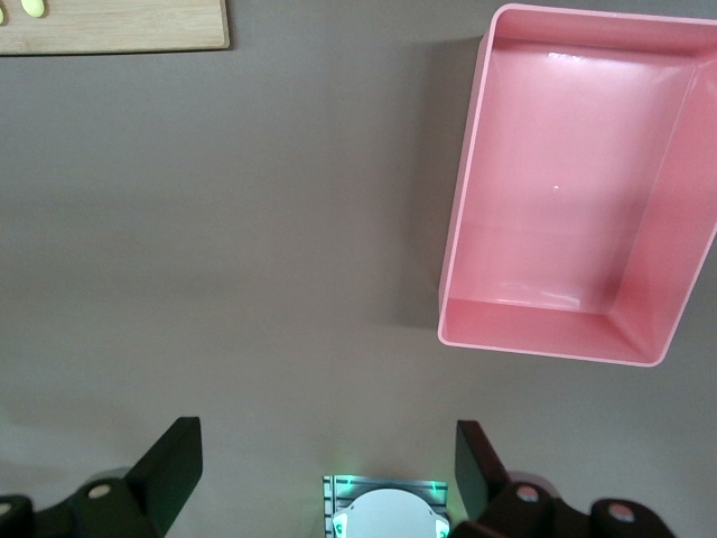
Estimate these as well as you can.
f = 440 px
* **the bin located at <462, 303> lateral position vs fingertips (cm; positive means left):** -14.2
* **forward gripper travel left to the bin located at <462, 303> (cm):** 38.4
